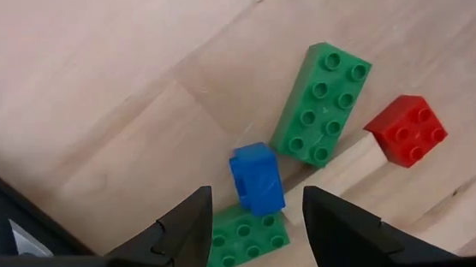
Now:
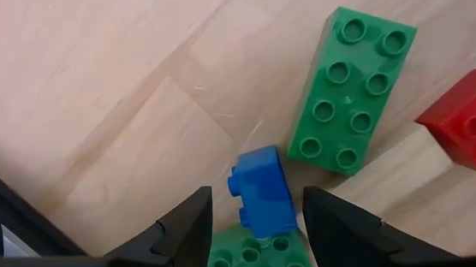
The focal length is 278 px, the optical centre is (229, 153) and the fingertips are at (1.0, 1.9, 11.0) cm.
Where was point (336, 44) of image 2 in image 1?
[320, 69]
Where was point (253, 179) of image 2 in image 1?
[255, 168]
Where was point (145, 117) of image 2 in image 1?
[151, 113]
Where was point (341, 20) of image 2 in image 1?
[324, 53]
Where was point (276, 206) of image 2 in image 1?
[270, 191]
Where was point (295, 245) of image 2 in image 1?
[279, 220]
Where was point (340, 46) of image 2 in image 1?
[322, 71]
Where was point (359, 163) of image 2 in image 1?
[329, 158]
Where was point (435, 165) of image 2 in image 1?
[376, 161]
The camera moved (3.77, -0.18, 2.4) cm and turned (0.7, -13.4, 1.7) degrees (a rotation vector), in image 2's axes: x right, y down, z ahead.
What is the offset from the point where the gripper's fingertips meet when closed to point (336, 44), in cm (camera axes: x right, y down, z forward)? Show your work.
In image 1: (320, 69)
Lens distortion: small
Corrected for the turn = (320, 69) rotated by (-0.7, 13.4, -1.7) degrees = (396, 59)
Disparity in x = 396 - 336 = 60 px
Pixels from centre = 396 - 229 = 167 px
Depth = (focal length * move right - pixels from centre * move ahead) / disparity = (278 * 3.77 - 167 * 2.4) / 60 = (1048.06 - 400.8) / 60 = 647.26 / 60 = 10.8 cm
Right of the camera = (x - centre x) * depth / focal length = (336 - 229) * 10.8 / 278 = 4.2 cm
Down from the camera = (y - centre y) * depth / focal length = (44 - 153) * 10.8 / 278 = -4.2 cm
Offset = (right, down, depth) - fingertips = (4.2, -4.2, 10.8) - (1.0, 1.9, 11.0) = (3.2, -6.1, -0.2) cm
Would the fingertips close on that exact spot? no
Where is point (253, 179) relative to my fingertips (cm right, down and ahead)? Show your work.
In image 1: (255, 168)
Lens distortion: small
Corrected for the turn = (255, 168) rotated by (-0.7, 13.4, -1.7) degrees = (324, 170)
Disparity in x = 324 - 253 = 71 px
Pixels from centre = 324 - 229 = 95 px
Depth = (focal length * move right - pixels from centre * move ahead) / disparity = (278 * 3.77 - 95 * 2.4) / 71 = (1048.06 - 228) / 71 = 820.06 / 71 = 11.6 cm
Right of the camera = (x - centre x) * depth / focal length = (253 - 229) * 11.6 / 278 = 1.0 cm
Down from the camera = (y - centre y) * depth / focal length = (179 - 153) * 11.6 / 278 = 1.1 cm
Offset = (right, down, depth) - fingertips = (1.0, 1.1, 11.6) - (1.0, 1.9, 11.0) = (0.0, -0.8, 0.6) cm
Would the fingertips close on that exact spot? maybe
